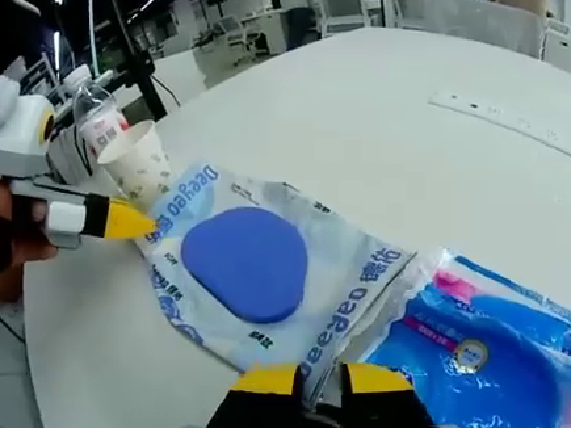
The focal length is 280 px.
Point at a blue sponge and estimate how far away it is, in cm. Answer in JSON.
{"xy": [243, 254], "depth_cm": 18.2}
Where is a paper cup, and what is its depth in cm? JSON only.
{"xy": [133, 159], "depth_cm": 19.4}
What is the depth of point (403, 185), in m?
0.215
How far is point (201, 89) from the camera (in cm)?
168.3
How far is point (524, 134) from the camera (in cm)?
24.0
